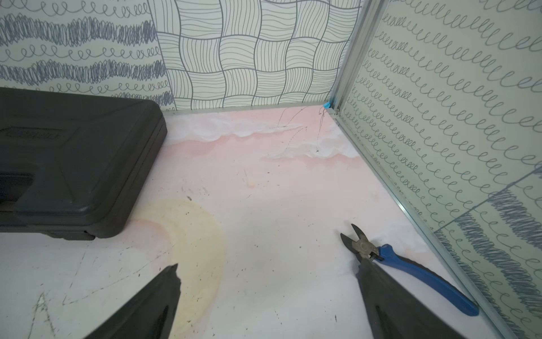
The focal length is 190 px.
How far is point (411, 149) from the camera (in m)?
0.349
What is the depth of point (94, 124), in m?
0.243
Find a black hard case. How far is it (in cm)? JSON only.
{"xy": [73, 164], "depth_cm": 20.1}
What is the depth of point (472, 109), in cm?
25.7
